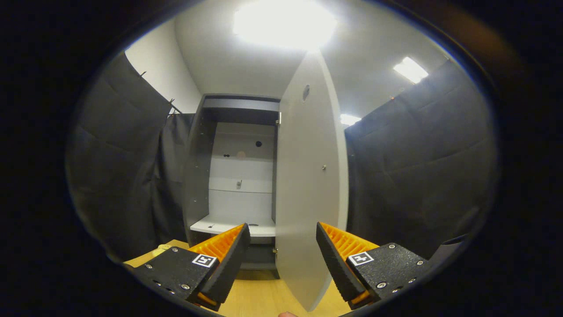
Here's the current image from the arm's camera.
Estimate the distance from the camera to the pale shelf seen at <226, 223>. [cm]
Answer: 55.7cm
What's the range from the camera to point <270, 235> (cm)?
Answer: 46.6cm
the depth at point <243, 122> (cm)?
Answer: 77.1cm
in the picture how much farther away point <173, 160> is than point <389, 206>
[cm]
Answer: 19.8cm
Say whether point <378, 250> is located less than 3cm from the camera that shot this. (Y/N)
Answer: N
